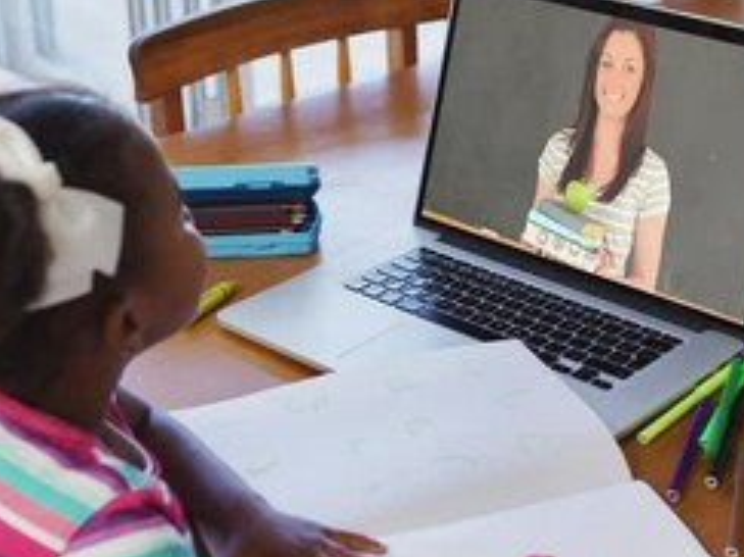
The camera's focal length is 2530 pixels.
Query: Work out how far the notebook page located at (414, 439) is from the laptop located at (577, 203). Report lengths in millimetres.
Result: Just about 263 millimetres.
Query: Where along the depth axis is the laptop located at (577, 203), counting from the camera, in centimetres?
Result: 192.8 centimetres.
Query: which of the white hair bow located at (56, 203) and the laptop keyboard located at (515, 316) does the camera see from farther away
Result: The farther one is the laptop keyboard.
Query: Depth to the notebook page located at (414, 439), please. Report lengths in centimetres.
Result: 176.9 centimetres, roughly.
